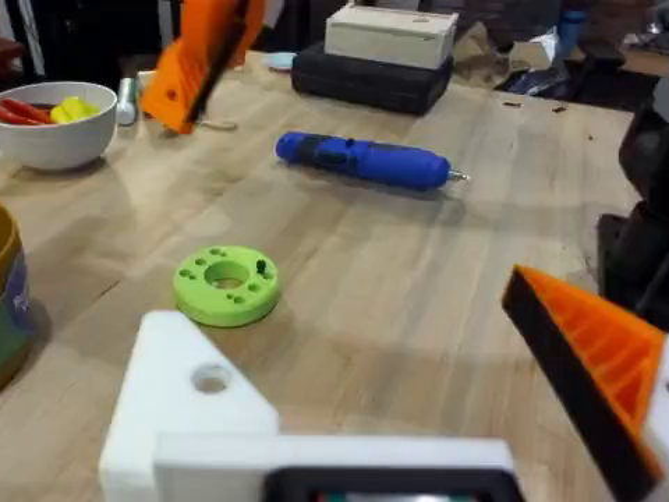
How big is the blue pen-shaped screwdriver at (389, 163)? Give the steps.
Actual size ≈ 23.4 cm
Endpoints: (275, 143), (467, 178)
Size in pixels = √((467 - 275)² + (178 - 143)²) = 195 px
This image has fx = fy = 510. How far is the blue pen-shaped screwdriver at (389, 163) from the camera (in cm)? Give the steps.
Depth = focal length · actual size / size in pixels = 510 · 23.4 / 195 = 61.2 cm
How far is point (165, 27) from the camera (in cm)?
258.4
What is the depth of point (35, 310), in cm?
41.3
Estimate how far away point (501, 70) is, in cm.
126.8
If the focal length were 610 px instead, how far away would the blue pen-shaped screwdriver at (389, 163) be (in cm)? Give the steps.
Depth = focal length · actual size / size in pixels = 610 · 23.4 / 195 = 73.2 cm
